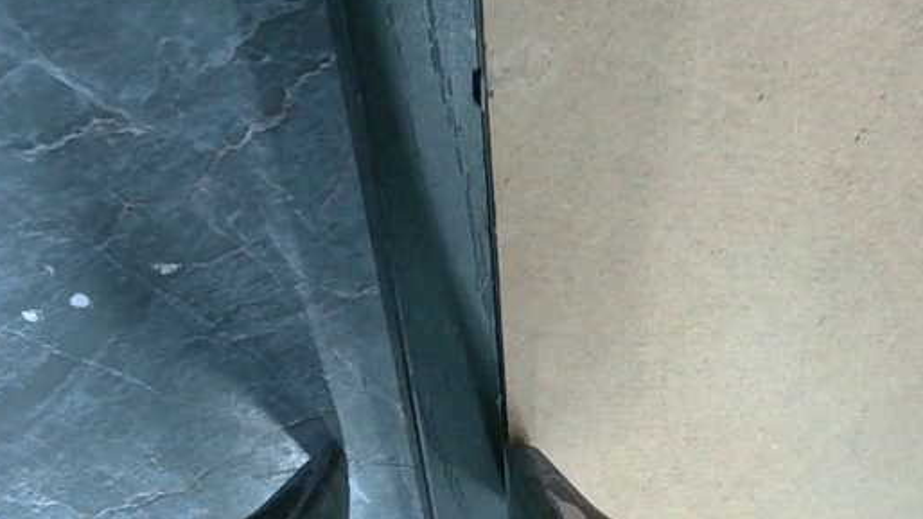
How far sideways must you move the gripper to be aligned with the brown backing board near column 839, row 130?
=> Right 6.3 cm.
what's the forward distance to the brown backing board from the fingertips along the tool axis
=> Approx. 2.0 cm.
